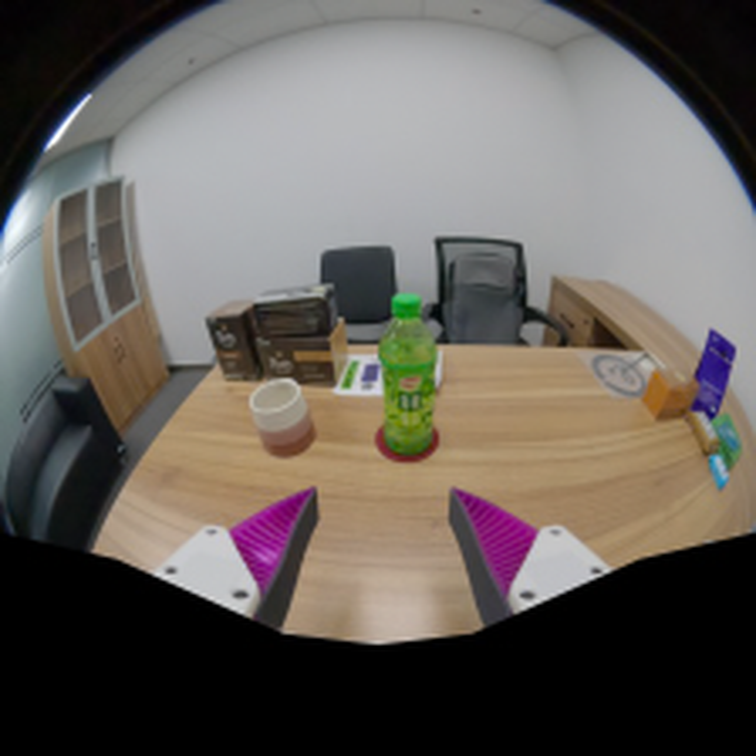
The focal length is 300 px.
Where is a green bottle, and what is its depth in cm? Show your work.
Location: (406, 349)
Endpoints: (383, 374), (433, 374)
Size in the image = 433 − 383 = 50 px
Actual size ≈ 5.5 cm
Distance = focal length × actual size ÷ size in the image = 300 × 5.5 ÷ 50 = 33.0 cm
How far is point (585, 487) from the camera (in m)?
0.29
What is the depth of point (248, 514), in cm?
31.1
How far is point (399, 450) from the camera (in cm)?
37.7
